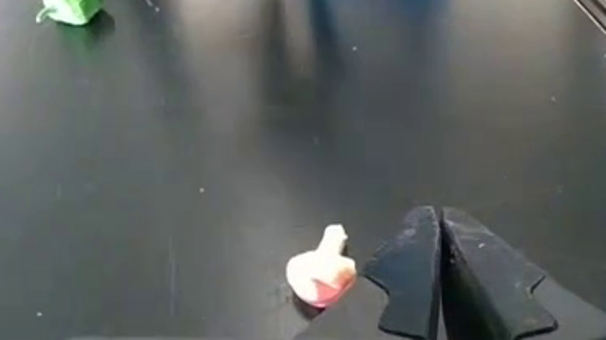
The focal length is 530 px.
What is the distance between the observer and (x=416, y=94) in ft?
0.977

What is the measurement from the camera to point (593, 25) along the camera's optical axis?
1.078 ft

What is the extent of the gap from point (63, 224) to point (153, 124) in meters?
0.067

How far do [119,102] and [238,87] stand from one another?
0.064 meters

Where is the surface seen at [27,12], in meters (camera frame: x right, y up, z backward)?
(-0.173, 0.101, -0.366)

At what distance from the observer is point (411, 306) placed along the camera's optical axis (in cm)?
6.5

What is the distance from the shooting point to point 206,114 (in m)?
0.297

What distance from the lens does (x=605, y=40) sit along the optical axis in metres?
0.318

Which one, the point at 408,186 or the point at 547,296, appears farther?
the point at 408,186

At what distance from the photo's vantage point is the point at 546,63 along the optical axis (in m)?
0.307

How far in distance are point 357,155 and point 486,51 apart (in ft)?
0.390

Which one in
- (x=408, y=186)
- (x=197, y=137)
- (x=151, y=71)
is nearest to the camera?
(x=408, y=186)

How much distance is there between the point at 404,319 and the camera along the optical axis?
0.202ft

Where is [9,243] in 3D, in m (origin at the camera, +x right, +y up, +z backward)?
(-0.124, -0.031, -0.254)

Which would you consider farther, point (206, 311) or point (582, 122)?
point (582, 122)

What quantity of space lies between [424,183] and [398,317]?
0.658 ft

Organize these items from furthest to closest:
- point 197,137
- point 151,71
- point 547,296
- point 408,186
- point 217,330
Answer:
point 151,71, point 197,137, point 408,186, point 217,330, point 547,296

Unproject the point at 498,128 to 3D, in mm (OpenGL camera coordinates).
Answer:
(106, 22, -276)

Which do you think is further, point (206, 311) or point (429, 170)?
point (429, 170)

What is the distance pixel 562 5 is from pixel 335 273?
26.4 centimetres

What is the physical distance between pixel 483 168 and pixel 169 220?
15.2 cm

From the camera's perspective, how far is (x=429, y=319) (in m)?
0.062

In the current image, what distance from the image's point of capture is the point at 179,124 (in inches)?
11.56
